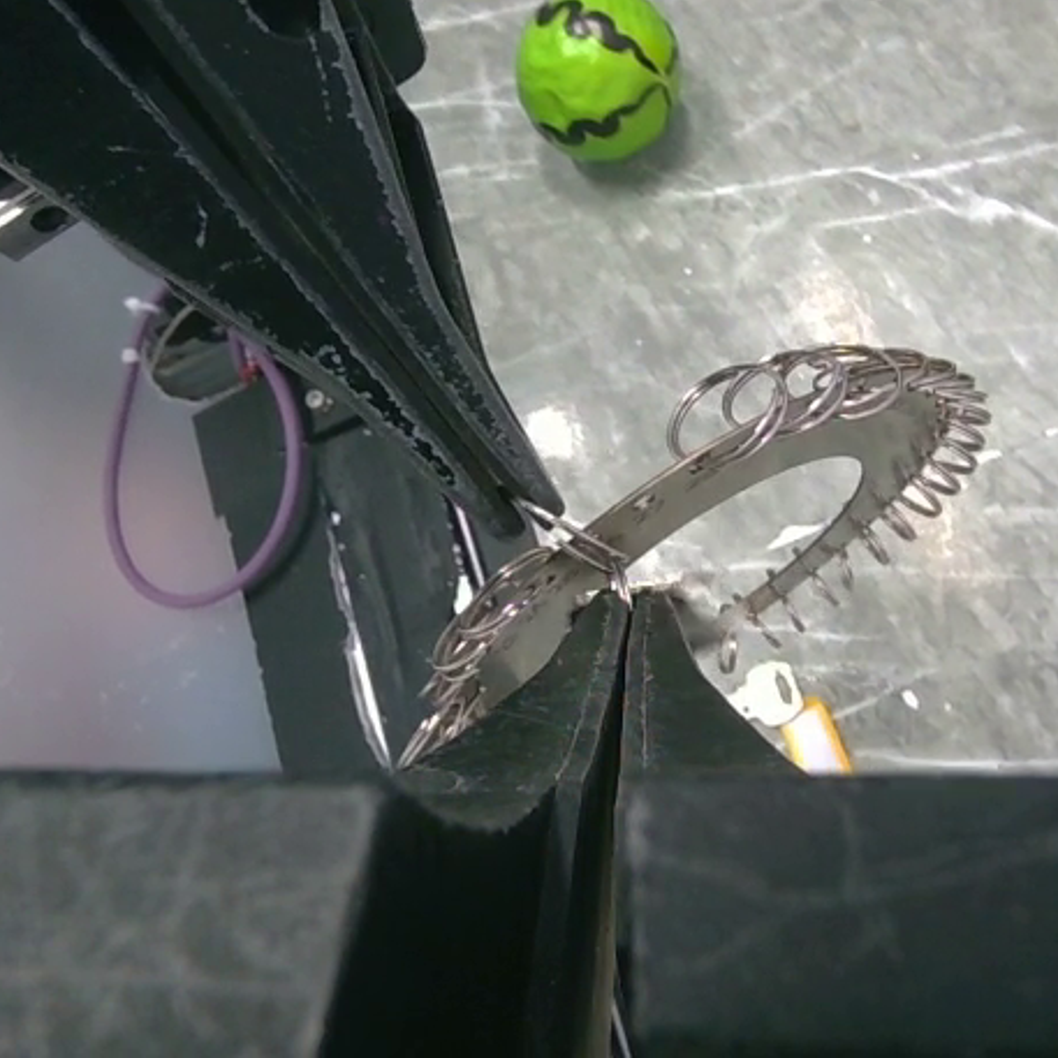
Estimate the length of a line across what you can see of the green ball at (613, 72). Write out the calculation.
Physical size: about 7.7 cm
Opposite edges: (517, 72), (677, 72)
Size in pixels = 677 - 517 = 160 px
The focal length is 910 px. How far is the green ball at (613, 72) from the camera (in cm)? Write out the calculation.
Depth = focal length * physical size / size in pixels = 910 * 7.7 / 160 = 43.8 cm
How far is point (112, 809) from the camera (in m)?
0.033
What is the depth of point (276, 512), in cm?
47.6
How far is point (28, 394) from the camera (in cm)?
54.2
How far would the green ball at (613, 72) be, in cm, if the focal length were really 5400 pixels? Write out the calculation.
Depth = focal length * physical size / size in pixels = 5400 * 7.7 / 160 = 259.9 cm
